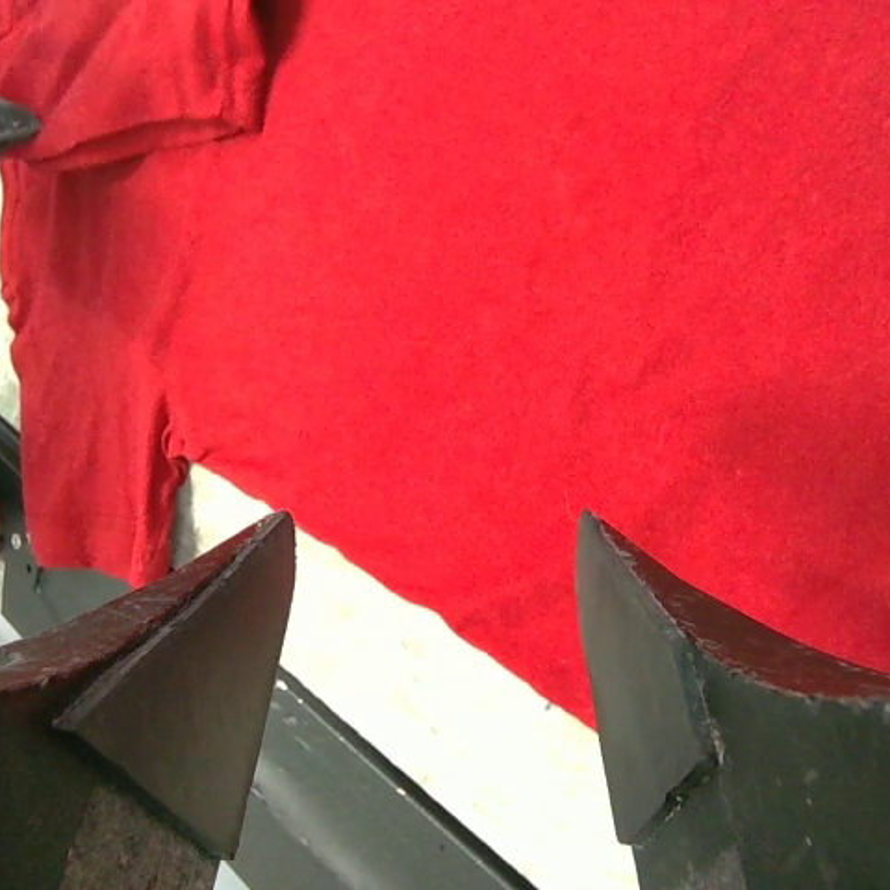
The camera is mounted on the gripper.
* **camera-to-red cloth seen at (679, 269) distance:** 9 inches
* **the red cloth seen at (679, 269) horizontal side vs hand:** right
